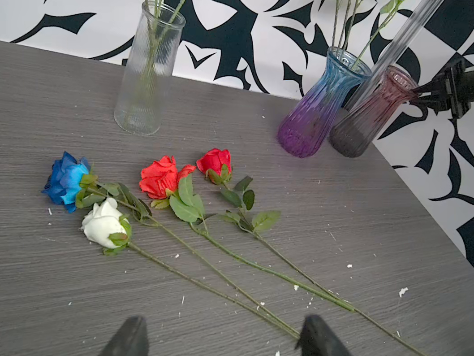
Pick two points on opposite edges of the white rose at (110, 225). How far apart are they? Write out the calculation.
Actual size ≈ 4.5 cm
Opposite edges: (91, 211), (121, 233)
Size in the image = √((121 - 91)² + (233 - 211)²) = 37 px
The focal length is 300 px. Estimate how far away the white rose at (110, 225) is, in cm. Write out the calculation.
Depth = focal length · actual size / size in the image = 300 · 4.5 / 37 = 36.5 cm
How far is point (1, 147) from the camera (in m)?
0.435
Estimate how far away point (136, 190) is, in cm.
47.6
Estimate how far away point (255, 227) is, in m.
0.489
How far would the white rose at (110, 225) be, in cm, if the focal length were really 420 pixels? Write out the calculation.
Depth = focal length · actual size / size in the image = 420 · 4.5 / 37 = 51.1 cm
